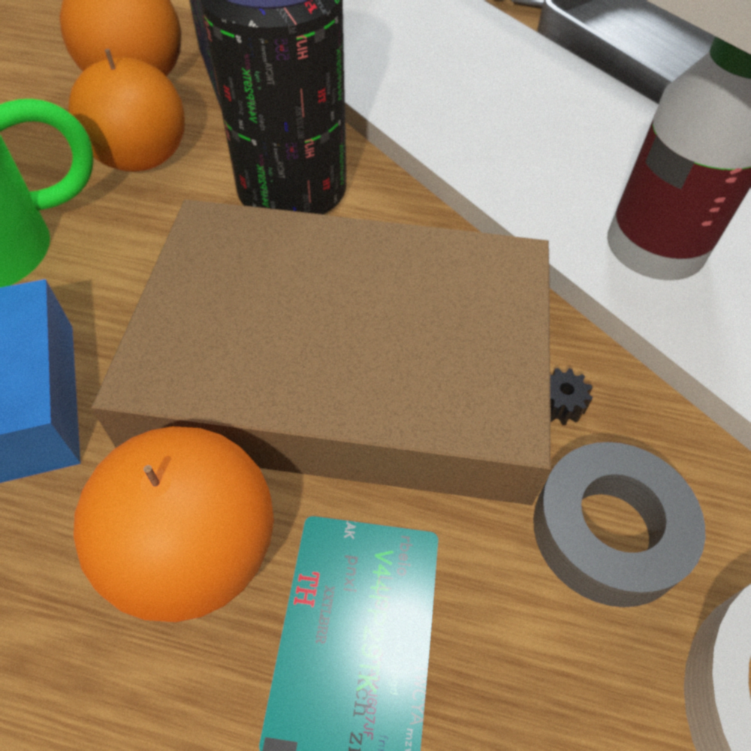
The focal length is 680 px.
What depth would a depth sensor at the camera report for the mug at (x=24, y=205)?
Depth: 0.332m.
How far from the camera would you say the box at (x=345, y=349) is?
Its depth is about 0.281m.
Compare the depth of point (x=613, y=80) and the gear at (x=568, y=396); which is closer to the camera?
The gear at (x=568, y=396) is nearer.
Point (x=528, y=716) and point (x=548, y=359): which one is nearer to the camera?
Point (x=528, y=716) is closer.
